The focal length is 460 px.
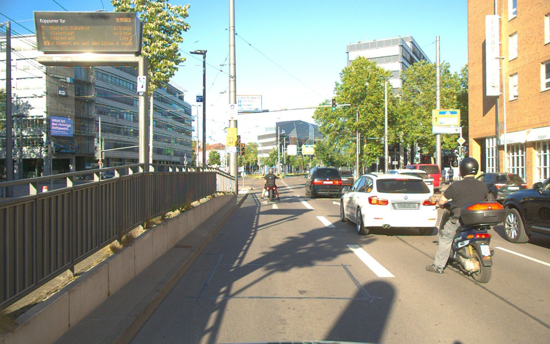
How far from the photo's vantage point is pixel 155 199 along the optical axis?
7.57m

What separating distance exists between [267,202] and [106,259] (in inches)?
687

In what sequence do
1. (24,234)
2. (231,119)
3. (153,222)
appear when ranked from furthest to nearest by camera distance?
1. (231,119)
2. (153,222)
3. (24,234)

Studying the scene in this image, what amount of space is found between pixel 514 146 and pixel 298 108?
51.5 feet

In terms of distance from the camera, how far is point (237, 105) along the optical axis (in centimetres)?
3240

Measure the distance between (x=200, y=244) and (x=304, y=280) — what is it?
120 inches

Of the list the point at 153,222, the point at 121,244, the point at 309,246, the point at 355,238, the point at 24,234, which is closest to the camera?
the point at 24,234

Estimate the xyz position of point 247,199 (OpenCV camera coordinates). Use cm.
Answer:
(-169, 153, 2460)

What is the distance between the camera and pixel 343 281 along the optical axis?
21.5 ft

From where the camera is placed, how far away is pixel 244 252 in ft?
29.1

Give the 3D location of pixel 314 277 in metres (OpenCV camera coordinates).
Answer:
(0.52, 1.51, 6.80)

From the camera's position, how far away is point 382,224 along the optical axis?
10449 mm

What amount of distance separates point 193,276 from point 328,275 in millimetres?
1992

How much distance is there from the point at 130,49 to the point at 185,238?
3.80 meters

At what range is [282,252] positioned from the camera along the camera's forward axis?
8840 millimetres

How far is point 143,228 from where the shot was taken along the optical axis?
6.94m

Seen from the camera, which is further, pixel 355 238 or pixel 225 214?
pixel 225 214

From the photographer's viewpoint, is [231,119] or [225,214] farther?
[231,119]

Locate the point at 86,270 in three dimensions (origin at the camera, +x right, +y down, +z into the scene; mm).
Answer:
(-1992, 991, 4767)

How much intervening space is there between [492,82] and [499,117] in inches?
101

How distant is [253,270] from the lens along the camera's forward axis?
725cm

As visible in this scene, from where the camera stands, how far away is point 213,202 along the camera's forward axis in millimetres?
14422

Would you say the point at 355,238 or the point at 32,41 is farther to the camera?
the point at 355,238
